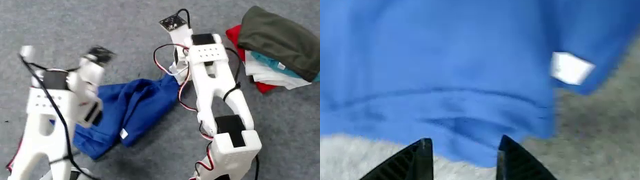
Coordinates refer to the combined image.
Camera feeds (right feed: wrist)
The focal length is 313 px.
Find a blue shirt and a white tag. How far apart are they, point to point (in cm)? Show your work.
Blue shirt: pixel (433, 59), depth ≈ 19.8 cm
White tag: pixel (570, 67), depth ≈ 19.7 cm
Gap across the image ≈ 8.6 cm
Depth gap = 19.8 − 19.7 = 0.1 cm
Distance = √(gap across the image² + depth gap²) = √(8.6² + 0.1²) = 8.6 cm
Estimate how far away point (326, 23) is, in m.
0.192
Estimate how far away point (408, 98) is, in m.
0.208
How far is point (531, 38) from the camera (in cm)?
19.1
